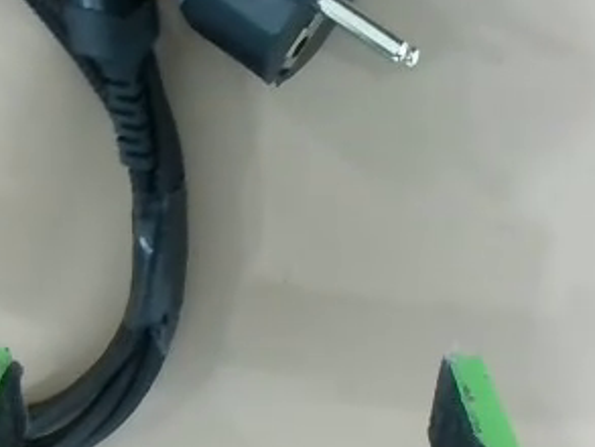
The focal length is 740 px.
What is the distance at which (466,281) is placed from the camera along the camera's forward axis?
17.7 centimetres

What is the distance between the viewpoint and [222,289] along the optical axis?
177 millimetres

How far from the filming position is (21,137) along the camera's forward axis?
0.528 ft

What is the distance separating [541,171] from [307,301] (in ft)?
0.209

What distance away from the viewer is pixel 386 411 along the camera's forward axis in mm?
193

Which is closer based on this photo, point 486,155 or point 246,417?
point 486,155

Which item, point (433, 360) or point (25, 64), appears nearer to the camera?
point (25, 64)

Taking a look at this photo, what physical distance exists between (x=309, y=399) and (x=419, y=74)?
89 millimetres

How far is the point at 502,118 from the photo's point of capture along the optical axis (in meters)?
0.160

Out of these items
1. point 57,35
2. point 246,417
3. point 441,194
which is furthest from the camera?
point 246,417

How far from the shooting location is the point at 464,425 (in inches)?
4.58

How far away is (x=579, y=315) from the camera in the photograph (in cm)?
18.2

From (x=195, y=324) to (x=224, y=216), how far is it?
3.0 cm

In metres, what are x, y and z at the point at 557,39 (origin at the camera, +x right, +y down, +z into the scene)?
(0.058, -0.040, 0.153)

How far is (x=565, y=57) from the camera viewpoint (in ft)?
0.507

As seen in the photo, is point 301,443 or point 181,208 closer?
point 181,208

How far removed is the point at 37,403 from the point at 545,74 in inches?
5.97

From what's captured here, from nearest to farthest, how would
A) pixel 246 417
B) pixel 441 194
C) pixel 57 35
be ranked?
1. pixel 57 35
2. pixel 441 194
3. pixel 246 417

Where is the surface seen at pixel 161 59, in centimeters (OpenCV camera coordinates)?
(-2.9, -3.5, 15.4)

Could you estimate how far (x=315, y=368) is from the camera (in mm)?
187

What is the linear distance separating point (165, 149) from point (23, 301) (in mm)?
62

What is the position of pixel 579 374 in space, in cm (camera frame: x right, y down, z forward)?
(7.7, 4.2, 19.0)

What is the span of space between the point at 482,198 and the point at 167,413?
3.92 inches
